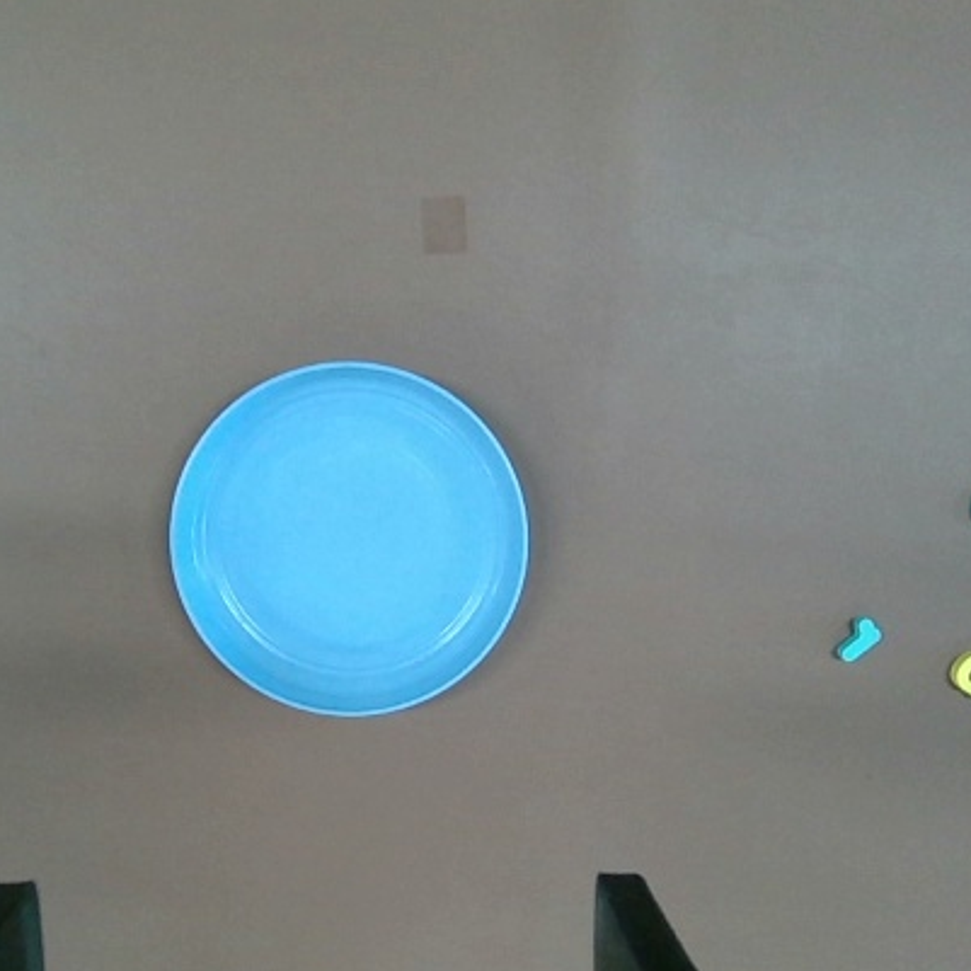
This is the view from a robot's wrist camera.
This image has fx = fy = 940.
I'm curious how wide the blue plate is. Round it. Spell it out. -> twenty centimetres
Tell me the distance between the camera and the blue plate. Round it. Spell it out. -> fifty-three centimetres
